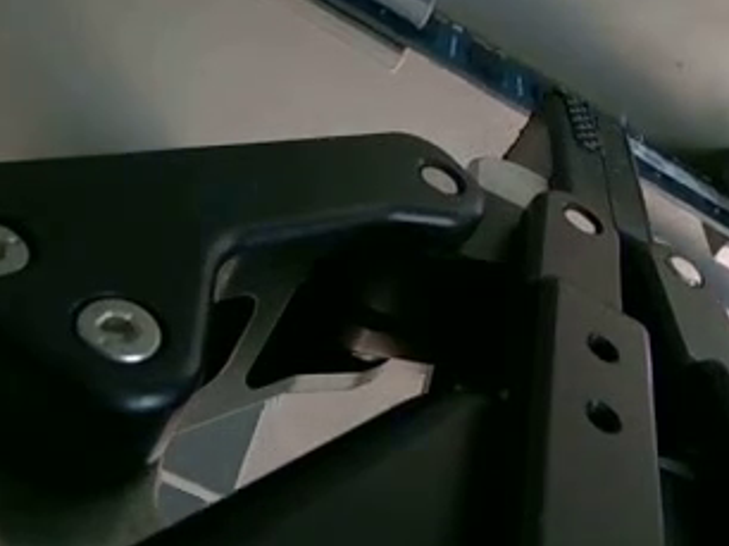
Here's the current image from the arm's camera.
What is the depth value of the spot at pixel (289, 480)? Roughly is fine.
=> 8 centimeters.
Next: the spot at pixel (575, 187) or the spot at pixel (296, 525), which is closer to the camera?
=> The spot at pixel (296, 525).
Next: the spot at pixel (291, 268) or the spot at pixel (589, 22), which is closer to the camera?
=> The spot at pixel (291, 268).
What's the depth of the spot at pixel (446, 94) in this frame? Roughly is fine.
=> 20 centimeters.
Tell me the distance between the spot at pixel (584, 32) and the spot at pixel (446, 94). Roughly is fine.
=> 3 centimeters.
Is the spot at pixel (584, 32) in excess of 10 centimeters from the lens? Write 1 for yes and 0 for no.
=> 1
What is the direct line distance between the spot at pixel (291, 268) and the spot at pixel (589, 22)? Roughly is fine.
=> 11 centimeters.
